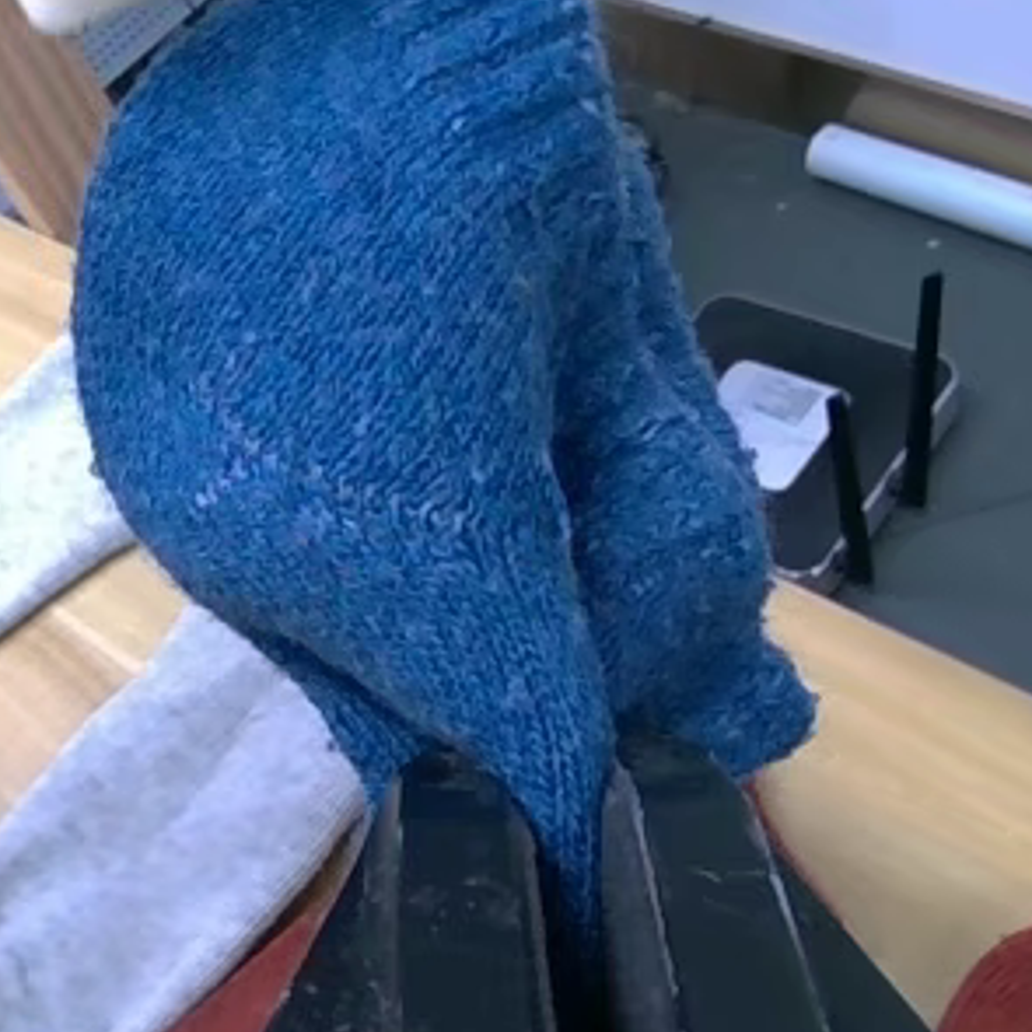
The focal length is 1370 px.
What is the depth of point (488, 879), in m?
0.076
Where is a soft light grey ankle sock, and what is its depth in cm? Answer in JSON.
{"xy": [183, 816], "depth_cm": 31.2}
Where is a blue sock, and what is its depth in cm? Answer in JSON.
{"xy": [407, 421], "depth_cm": 9.8}
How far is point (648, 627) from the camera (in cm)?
11.0
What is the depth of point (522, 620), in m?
0.096
